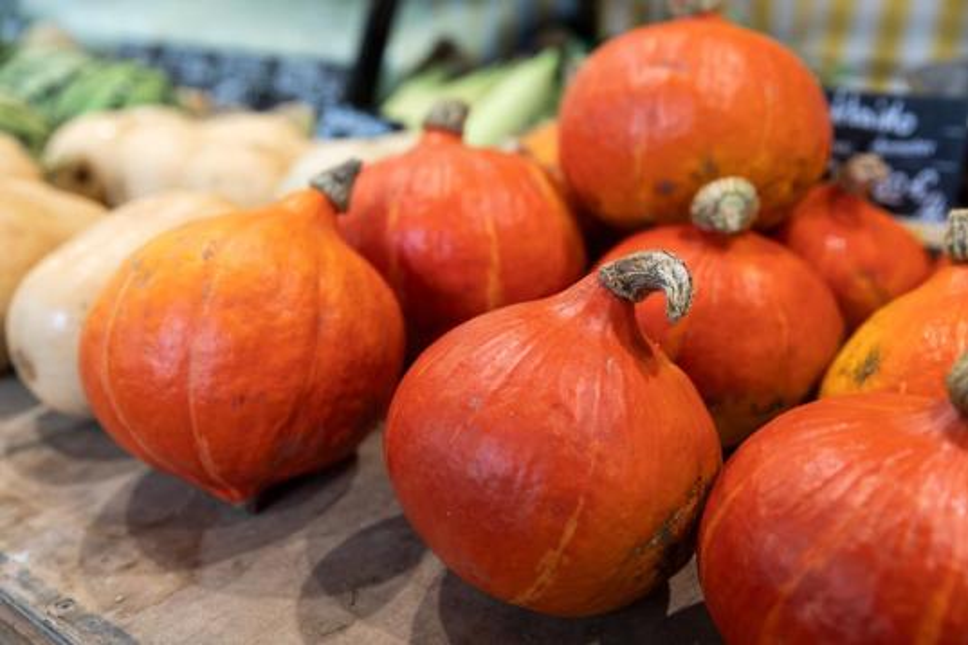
How far back from the lens is the pumpkin at (557, 445)? Answer in cm. Approximately 59.7 centimetres.
Do you think the brown pumpkin stem at (651, 280) or the pale yellow squash at (80, 287) is closer to the camera? The brown pumpkin stem.
What distance is the point at (660, 65) from the camera at? Answer in cm. Approximately 75.3 centimetres.
Give me the depth of the point at (657, 213). Answer in cm. Approximately 77.5 centimetres.
So how far away from us is the point at (898, 339) in this picture? Answer in cm. Approximately 66.7 centimetres.
How far would I have to move to get from the brown pumpkin stem at (651, 280) to the pale yellow squash at (80, 287) in a straight line? Answer in cm. Approximately 41.6 centimetres.
What distance is the point at (303, 523) from the camera at? Answer in cm. Approximately 74.8 centimetres.
